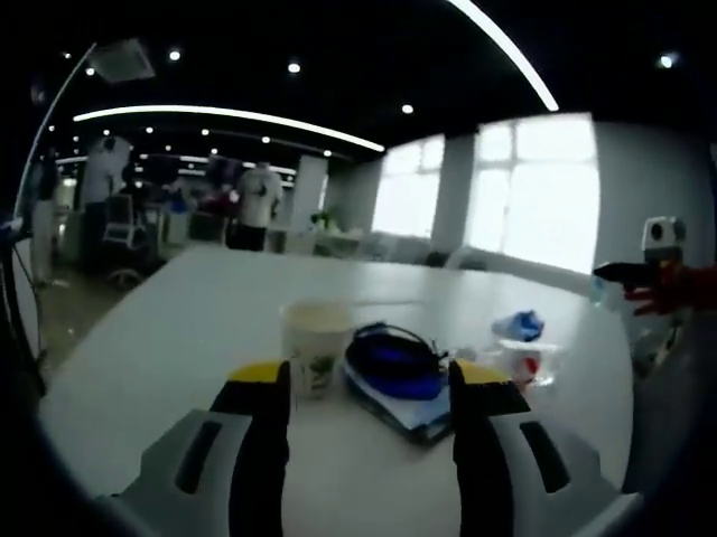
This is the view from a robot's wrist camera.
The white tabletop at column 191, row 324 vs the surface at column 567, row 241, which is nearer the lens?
The white tabletop at column 191, row 324
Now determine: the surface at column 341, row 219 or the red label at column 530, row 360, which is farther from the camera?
The surface at column 341, row 219
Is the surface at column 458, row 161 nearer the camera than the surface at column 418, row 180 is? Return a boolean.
True
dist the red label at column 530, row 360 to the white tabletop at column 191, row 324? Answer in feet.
1.5ft
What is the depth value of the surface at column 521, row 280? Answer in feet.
5.3ft
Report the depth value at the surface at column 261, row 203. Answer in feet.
7.9ft
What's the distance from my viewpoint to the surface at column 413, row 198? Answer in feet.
12.9ft
